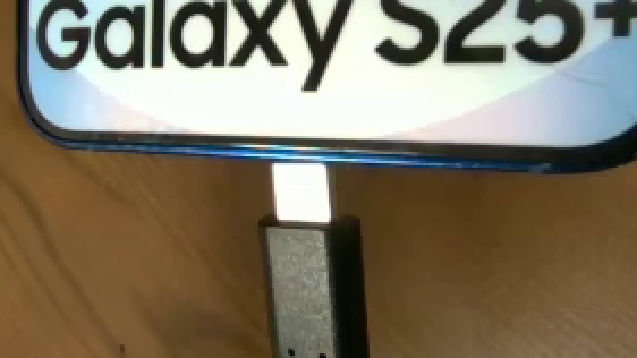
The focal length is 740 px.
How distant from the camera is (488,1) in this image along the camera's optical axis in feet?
0.233

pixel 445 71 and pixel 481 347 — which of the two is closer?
pixel 445 71

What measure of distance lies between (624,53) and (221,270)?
13.45 inches

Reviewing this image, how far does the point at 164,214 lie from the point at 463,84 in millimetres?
364

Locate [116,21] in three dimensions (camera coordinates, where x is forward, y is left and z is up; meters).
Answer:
(0.086, 0.024, 0.018)

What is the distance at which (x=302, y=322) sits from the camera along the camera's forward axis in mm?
89

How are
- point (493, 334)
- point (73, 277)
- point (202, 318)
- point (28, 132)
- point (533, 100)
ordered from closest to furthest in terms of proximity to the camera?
point (533, 100) < point (493, 334) < point (202, 318) < point (73, 277) < point (28, 132)

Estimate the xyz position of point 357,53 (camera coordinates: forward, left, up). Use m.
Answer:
(0.075, -0.004, 0.013)

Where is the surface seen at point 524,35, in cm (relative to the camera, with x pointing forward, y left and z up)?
(7.0, -1.9, 1.3)

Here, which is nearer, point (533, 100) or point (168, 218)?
point (533, 100)

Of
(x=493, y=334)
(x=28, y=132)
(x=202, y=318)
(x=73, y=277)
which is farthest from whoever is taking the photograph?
(x=28, y=132)

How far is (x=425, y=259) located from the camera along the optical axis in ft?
1.101

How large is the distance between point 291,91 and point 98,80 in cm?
2.5

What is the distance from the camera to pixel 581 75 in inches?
2.68

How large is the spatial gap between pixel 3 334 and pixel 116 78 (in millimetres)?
445

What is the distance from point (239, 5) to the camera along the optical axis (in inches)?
3.16

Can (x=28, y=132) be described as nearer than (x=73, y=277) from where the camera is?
No

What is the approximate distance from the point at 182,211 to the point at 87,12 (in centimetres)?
33.2

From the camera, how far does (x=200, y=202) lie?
16.06 inches

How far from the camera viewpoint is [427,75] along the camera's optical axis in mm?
73

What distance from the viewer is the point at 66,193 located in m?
0.465

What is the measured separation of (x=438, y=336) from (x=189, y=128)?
0.868ft

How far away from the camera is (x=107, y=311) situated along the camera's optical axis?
0.431 m
